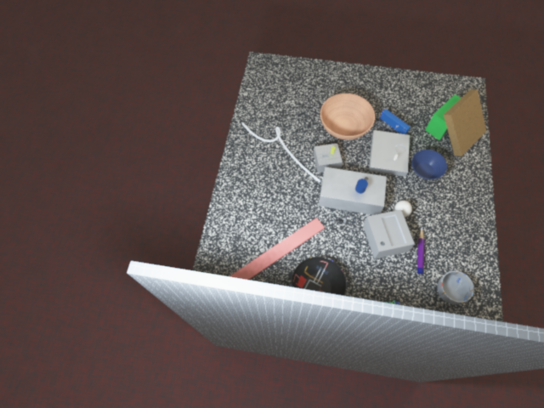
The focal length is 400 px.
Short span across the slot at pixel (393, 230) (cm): 3.8
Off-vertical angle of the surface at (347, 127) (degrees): 90
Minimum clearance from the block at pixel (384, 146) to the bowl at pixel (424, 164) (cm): 1.1
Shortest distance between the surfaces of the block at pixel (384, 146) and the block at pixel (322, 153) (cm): 7.8
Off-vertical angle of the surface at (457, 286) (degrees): 90
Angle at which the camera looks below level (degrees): 64
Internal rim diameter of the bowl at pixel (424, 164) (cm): 9.2
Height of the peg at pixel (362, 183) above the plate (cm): 3.0
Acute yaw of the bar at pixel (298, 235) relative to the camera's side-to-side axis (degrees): 35
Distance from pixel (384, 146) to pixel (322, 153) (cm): 18.1
